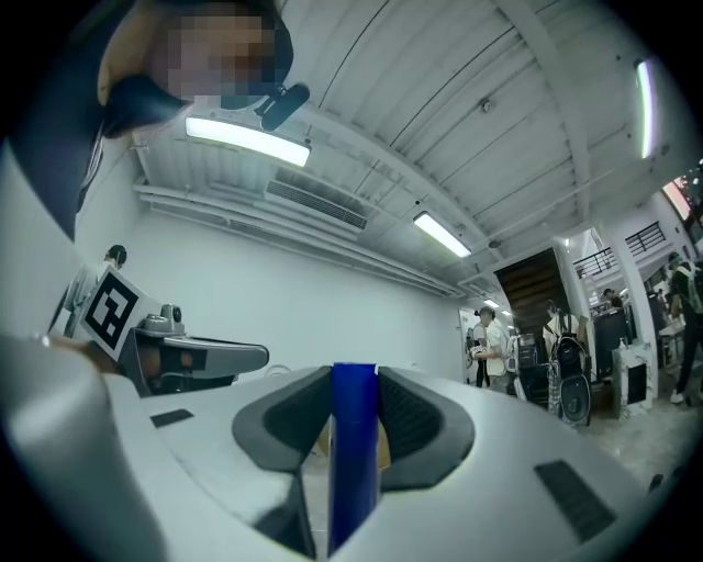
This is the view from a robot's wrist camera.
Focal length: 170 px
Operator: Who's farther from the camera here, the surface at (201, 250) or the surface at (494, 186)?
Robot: The surface at (201, 250)
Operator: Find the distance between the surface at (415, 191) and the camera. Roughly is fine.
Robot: 1.8 metres
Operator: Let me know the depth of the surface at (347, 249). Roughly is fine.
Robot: 2.4 metres
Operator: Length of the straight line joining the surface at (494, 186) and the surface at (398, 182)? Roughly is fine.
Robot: 1.2 metres
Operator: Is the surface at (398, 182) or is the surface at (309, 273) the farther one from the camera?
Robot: The surface at (309, 273)
